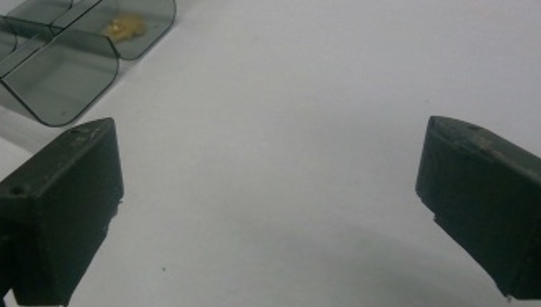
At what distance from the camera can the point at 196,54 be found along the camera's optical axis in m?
0.217

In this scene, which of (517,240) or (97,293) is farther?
(97,293)

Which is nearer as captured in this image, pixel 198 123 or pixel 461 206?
pixel 461 206

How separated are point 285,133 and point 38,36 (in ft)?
0.652

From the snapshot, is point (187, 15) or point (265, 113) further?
point (187, 15)

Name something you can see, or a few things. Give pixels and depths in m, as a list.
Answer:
- tinted wall [126, 25]: 0.206 m

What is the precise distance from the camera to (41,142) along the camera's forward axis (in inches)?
7.43

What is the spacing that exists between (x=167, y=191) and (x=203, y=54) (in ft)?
0.326

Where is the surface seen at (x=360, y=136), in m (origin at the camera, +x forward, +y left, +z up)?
(0.159, -0.039, 0.008)

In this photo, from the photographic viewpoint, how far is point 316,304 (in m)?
0.118

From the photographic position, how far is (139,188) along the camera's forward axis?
0.158m

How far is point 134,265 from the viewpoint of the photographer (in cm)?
13.5

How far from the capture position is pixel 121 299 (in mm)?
128

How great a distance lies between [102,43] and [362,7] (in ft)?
0.519

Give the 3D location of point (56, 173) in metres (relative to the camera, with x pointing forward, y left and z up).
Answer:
(0.066, 0.041, -0.004)

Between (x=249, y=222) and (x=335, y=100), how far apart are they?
75 mm

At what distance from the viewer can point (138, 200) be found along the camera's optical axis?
155 millimetres

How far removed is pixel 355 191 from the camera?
0.142 m
